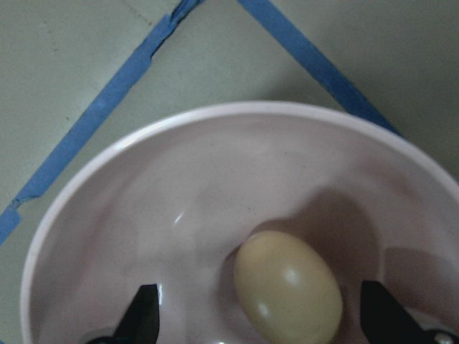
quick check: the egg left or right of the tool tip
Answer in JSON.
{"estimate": "right"}

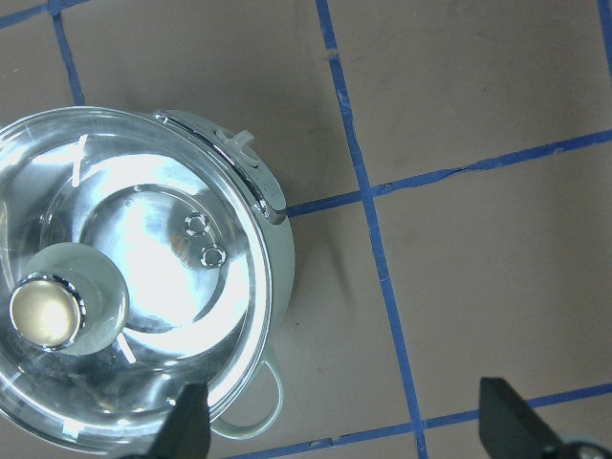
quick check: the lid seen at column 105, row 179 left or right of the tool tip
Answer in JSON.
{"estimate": "left"}

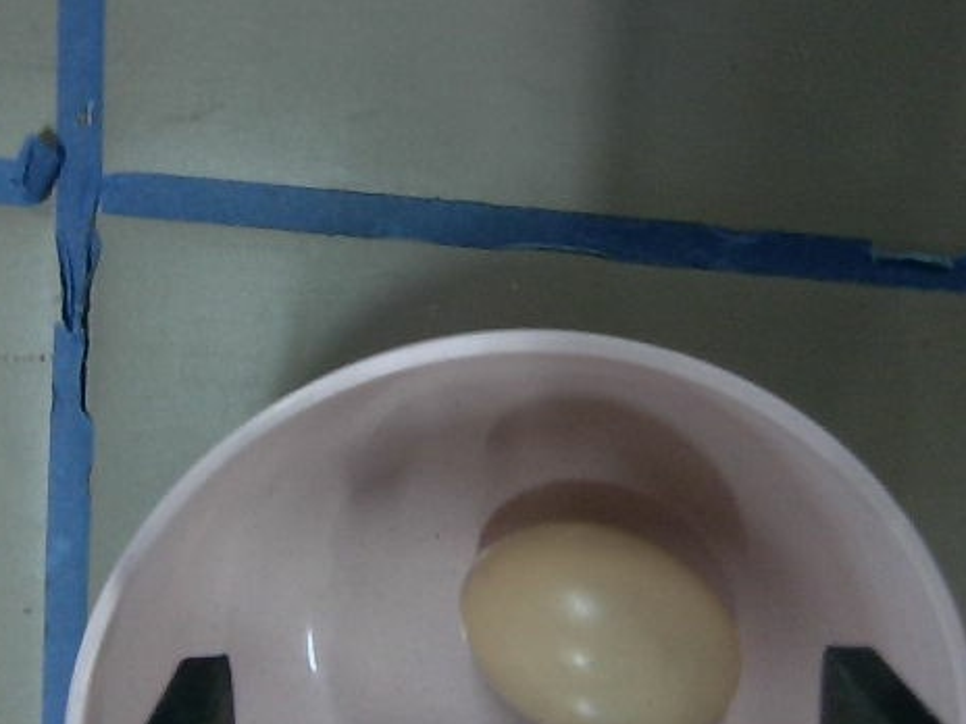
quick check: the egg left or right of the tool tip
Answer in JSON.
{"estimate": "right"}

